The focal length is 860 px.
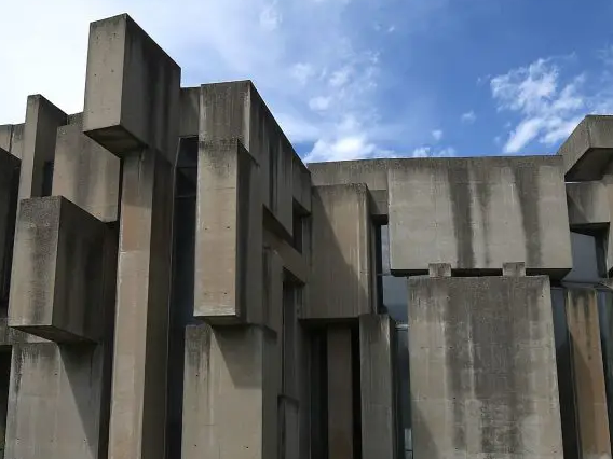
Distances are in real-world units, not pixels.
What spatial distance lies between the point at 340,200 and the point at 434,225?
2.98 meters

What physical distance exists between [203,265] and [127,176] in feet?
13.1

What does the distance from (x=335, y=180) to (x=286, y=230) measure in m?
5.35

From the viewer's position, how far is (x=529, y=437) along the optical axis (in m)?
21.3

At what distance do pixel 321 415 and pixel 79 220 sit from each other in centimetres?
944

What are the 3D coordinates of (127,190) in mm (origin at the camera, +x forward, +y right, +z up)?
(21061, -4349, 961)

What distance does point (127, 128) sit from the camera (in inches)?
791

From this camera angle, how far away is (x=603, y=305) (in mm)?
24332

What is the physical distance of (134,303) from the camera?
800 inches

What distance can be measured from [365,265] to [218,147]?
775 cm

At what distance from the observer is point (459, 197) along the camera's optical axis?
2551 cm

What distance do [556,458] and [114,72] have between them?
14066 mm

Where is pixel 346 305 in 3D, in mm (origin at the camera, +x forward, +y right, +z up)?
(25331, 1191, -2231)

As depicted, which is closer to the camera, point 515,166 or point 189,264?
point 189,264

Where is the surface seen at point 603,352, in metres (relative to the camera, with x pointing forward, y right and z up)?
(24.07, 8.32, -3.46)

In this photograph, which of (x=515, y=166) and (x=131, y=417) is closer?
(x=131, y=417)

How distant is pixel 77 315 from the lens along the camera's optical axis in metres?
20.5

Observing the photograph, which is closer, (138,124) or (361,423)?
(138,124)

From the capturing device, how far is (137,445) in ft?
64.4

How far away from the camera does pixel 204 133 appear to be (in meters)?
21.7

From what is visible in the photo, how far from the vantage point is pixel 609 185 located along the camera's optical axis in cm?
2567
